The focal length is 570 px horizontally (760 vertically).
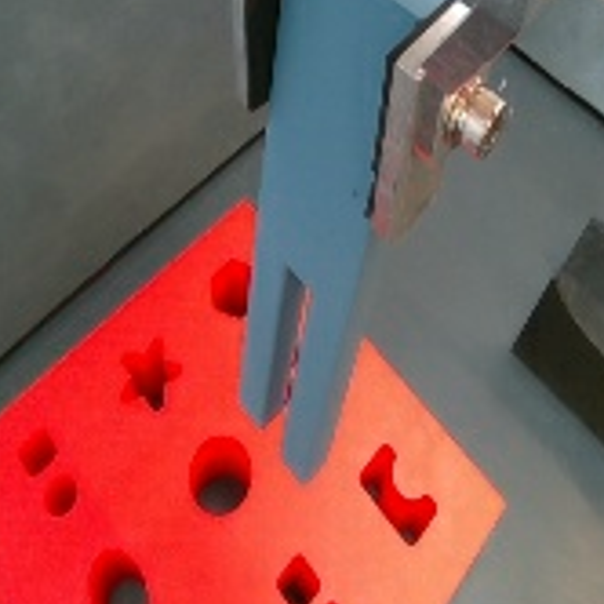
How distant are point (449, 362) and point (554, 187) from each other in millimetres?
180

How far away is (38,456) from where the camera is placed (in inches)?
13.28

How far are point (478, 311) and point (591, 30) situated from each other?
0.860 ft

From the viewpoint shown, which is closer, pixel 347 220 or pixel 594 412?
pixel 347 220

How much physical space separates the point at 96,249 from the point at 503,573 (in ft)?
1.070

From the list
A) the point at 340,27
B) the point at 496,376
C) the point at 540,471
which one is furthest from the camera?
the point at 496,376

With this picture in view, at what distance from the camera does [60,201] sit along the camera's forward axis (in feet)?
1.329

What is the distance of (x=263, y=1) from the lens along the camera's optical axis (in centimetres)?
13.3

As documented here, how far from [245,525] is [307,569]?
0.038m

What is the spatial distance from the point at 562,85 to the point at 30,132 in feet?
1.606

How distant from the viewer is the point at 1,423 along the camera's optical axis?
0.326 meters

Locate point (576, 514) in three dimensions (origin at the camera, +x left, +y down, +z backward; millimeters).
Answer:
(-180, 105, -382)

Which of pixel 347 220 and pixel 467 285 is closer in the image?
pixel 347 220

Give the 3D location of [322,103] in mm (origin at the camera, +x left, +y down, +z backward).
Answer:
(-5, -37, -140)

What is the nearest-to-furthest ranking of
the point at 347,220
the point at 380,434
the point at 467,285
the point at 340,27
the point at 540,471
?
the point at 340,27 → the point at 347,220 → the point at 380,434 → the point at 540,471 → the point at 467,285

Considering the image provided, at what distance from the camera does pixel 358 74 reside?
0.128m

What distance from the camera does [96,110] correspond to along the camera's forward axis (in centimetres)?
41.2

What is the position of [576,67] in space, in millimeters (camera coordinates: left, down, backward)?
(-269, -173, -548)

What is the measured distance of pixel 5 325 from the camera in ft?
1.285

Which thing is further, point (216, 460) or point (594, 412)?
point (594, 412)

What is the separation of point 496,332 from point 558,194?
0.135 metres

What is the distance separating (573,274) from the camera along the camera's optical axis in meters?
0.451

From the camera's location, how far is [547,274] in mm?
462
